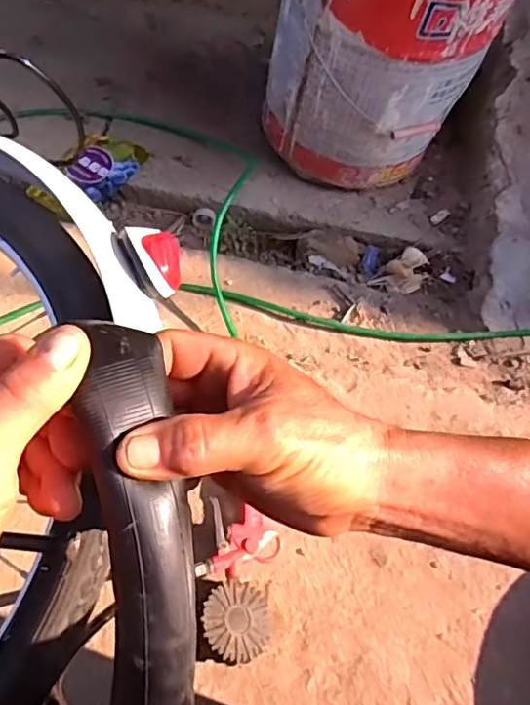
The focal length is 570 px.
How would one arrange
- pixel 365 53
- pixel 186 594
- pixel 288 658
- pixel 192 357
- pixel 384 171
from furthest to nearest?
pixel 384 171, pixel 365 53, pixel 288 658, pixel 192 357, pixel 186 594

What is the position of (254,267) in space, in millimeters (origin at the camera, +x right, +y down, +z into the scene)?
(-16, -123, 808)

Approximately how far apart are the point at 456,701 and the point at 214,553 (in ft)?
0.881

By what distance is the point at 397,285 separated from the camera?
82.3 cm

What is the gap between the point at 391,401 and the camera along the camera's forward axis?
0.724 m

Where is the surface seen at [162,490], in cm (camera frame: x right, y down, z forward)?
(-4.4, 5.8, 24.3)

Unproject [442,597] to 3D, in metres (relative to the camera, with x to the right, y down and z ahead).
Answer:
(0.183, 0.253, 0.626)

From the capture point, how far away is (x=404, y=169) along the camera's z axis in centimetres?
86.4

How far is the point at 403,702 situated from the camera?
58.1cm

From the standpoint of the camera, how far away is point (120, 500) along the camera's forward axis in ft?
0.775

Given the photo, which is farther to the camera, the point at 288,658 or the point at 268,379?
the point at 288,658

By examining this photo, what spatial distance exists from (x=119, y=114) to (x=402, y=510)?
847mm

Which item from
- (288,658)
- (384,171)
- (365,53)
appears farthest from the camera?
(384,171)

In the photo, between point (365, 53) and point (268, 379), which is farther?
point (365, 53)

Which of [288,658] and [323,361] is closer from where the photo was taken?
[288,658]

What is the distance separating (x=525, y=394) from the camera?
74.3 centimetres

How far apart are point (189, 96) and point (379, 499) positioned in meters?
0.841

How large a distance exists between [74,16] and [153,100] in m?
0.284

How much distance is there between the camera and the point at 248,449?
23.5 cm

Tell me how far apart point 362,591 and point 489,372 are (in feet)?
1.071

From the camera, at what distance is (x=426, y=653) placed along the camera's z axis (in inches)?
23.65

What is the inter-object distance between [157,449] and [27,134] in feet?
2.669

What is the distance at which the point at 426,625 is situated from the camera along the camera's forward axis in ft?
2.007
